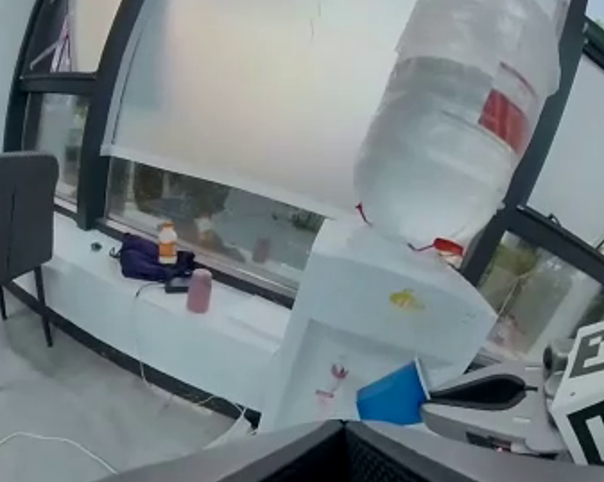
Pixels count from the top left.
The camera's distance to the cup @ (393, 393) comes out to 8.6 inches.
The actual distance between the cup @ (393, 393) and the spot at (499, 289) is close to 45.0 inches.
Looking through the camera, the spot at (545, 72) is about 11.1 inches away.
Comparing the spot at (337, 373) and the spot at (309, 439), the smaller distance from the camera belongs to the spot at (309, 439).
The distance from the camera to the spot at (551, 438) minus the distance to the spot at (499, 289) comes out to -36.5 inches.
